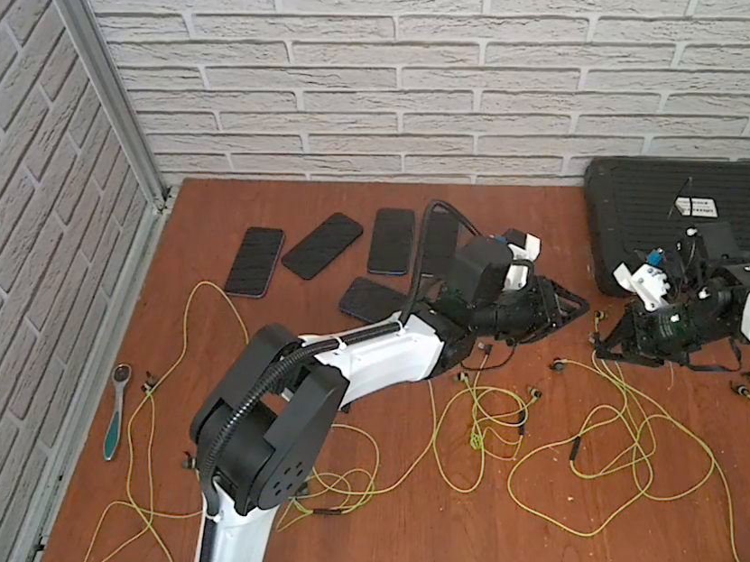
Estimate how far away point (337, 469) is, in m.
0.90
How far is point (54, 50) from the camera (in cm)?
94.1
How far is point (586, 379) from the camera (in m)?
0.99
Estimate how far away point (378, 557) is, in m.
0.83
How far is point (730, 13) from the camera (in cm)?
99.2
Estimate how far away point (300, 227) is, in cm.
118.1
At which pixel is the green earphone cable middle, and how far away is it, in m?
(480, 419), 0.930 m
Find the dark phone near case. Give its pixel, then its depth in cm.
(439, 230), 118.6 cm
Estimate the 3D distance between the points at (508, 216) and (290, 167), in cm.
41.9
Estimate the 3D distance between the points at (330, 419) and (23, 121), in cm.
64.7
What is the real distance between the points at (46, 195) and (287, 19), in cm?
43.3
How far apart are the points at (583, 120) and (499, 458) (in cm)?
60.4
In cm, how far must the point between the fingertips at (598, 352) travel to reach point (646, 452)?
16.9
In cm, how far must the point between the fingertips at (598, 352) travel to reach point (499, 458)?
20.1
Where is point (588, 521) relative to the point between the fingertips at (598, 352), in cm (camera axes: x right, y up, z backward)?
-1.7, -22.2, 1.4
